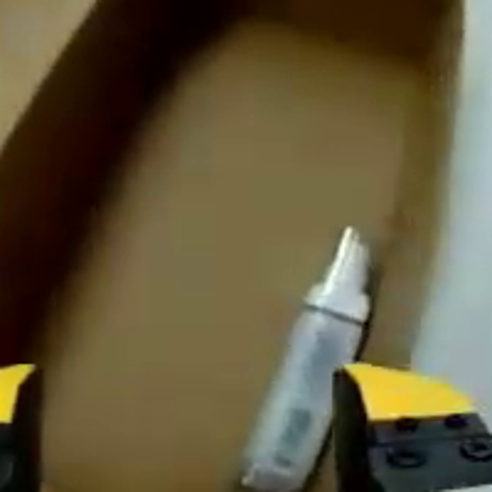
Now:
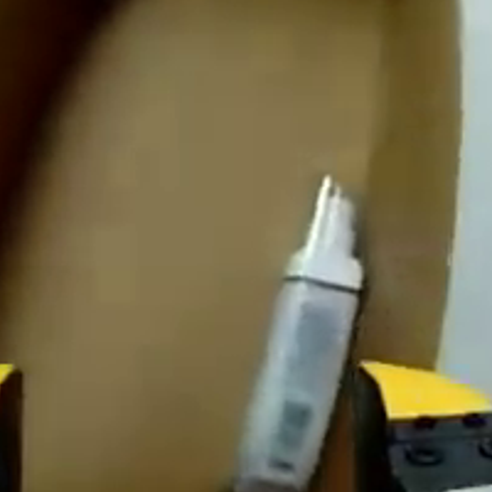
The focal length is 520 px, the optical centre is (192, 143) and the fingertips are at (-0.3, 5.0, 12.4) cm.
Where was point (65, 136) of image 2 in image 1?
[129, 181]
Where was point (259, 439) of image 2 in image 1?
[268, 439]
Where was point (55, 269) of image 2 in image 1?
[111, 293]
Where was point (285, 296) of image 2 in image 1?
[302, 323]
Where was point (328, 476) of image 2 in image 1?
[320, 473]
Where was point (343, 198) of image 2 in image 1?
[360, 244]
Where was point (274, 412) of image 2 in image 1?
[283, 417]
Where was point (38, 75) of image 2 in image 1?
[110, 124]
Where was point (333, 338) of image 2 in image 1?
[338, 360]
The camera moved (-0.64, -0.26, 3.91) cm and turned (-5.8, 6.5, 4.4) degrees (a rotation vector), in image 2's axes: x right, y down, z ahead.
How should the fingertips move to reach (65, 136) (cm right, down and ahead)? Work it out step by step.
Same point in image 1: (129, 181)
Lens distortion: small
Corrected for the turn = (129, 181) rotated by (5.8, -6.5, -4.4) degrees = (69, 136)
Parallax in x = 69 - 65 = 4 px, too small to triangulate
Depth ≈ 22.2 cm
Right of the camera ≈ -5.6 cm
Down from the camera ≈ -0.3 cm
From the fingertips = (right, down, depth) - fingertips = (-5.6, -0.3, 22.2) - (-0.3, 5.0, 12.4) = (-5.3, -5.3, 9.8) cm
Between the fingers? no
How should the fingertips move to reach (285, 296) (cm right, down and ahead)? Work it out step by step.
Same point in image 1: (302, 323)
Lens distortion: too large to triangulate
Depth ≈ 17.2 cm
Right of the camera ≈ 3.2 cm
Down from the camera ≈ 5.3 cm
From the fingertips = (right, down, depth) - fingertips = (3.2, 5.3, 17.2) - (-0.3, 5.0, 12.4) = (3.5, 0.3, 4.8) cm
Between the fingers? no
